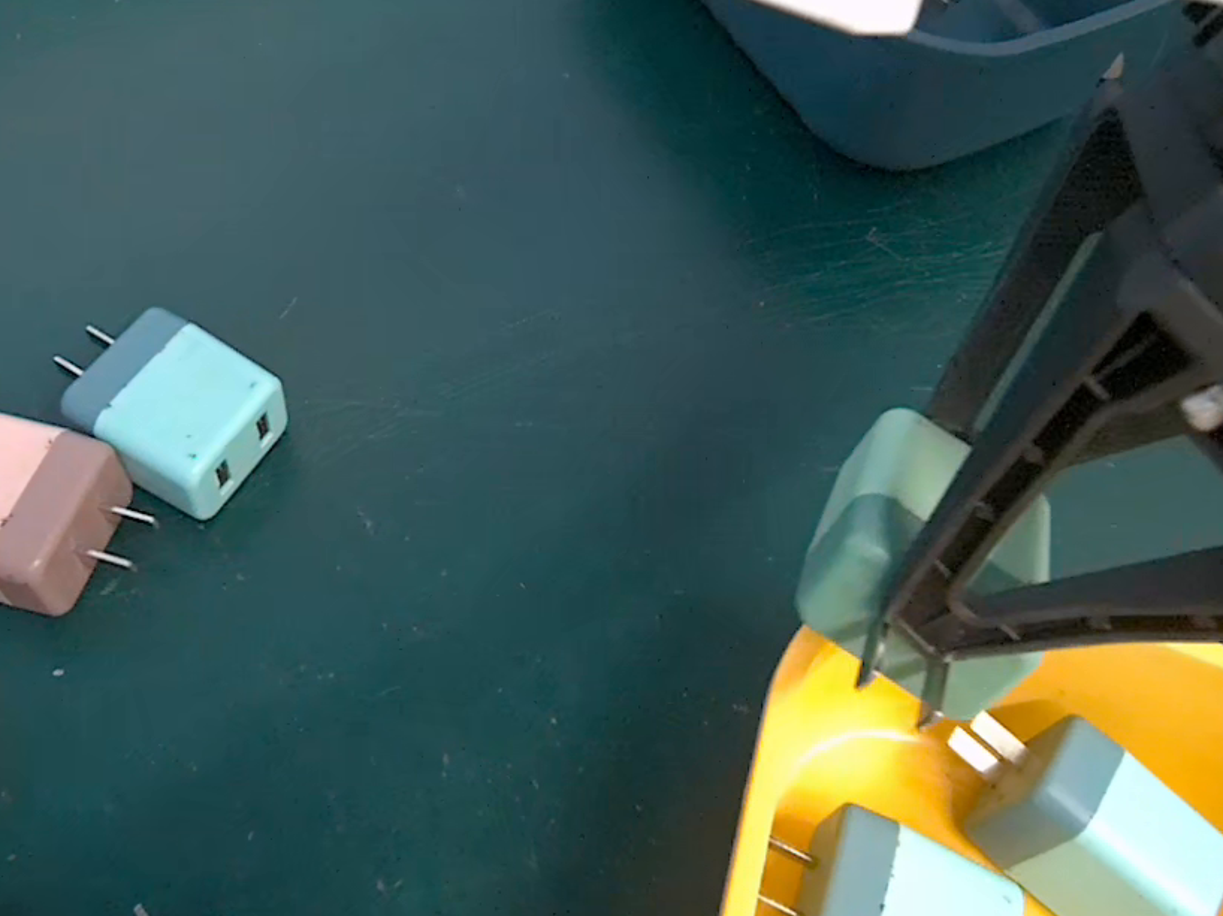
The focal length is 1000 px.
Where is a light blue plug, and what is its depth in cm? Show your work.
Pixel: (165, 396)
Edges: (107, 344), (250, 469)
Apparent size = √((250 − 107)² + (469 − 344)²) = 190 px
Real size ≈ 4.9 cm
Depth = focal length × real size / apparent size = 1000 × 4.9 / 190 = 25.8 cm
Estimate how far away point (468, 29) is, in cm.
38.5
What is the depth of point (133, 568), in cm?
26.5
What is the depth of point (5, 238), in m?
0.31
